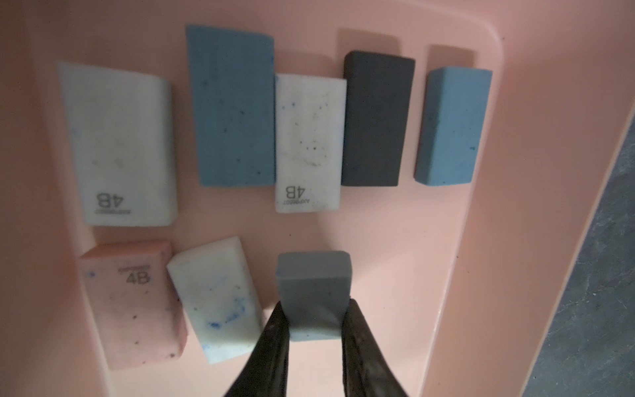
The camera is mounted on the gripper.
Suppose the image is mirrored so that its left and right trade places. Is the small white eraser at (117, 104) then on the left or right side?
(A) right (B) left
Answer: A
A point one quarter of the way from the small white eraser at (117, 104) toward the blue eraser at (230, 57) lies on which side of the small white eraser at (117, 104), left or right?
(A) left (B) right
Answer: B
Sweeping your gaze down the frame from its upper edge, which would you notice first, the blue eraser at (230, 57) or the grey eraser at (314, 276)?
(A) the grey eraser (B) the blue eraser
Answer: B
